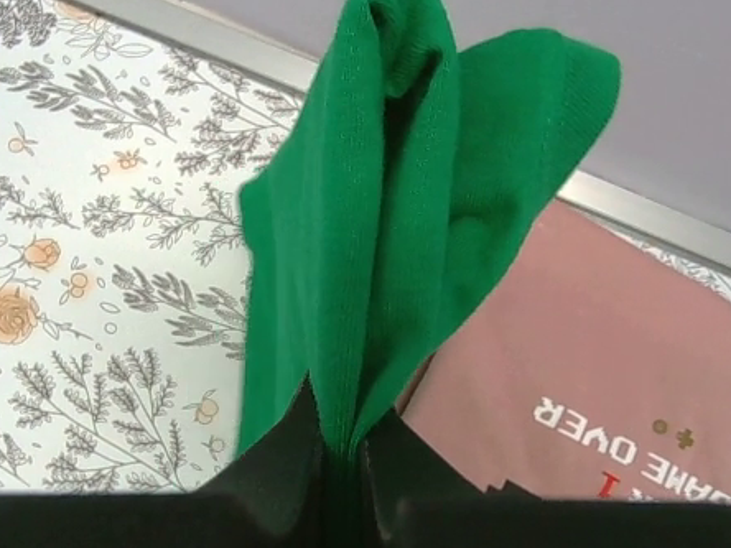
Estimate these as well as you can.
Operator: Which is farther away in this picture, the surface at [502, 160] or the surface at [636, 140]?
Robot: The surface at [636, 140].
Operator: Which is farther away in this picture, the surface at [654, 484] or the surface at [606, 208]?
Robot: The surface at [606, 208].
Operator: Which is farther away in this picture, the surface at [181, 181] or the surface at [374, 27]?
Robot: The surface at [181, 181].
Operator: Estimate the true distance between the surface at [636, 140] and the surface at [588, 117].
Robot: 28.5 cm.
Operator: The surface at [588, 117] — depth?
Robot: 11.5 cm.
